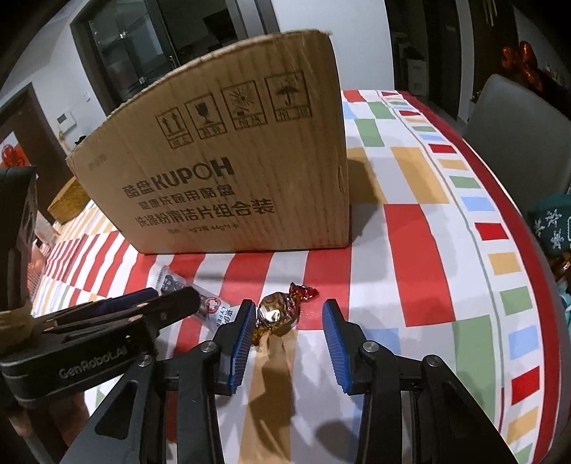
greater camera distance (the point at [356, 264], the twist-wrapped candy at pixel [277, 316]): point at [356, 264]
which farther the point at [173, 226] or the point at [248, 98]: point at [173, 226]
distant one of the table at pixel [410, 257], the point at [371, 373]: table at pixel [410, 257]
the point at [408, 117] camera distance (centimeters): 30.3
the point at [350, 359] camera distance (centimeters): 7.4
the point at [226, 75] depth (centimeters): 7.1
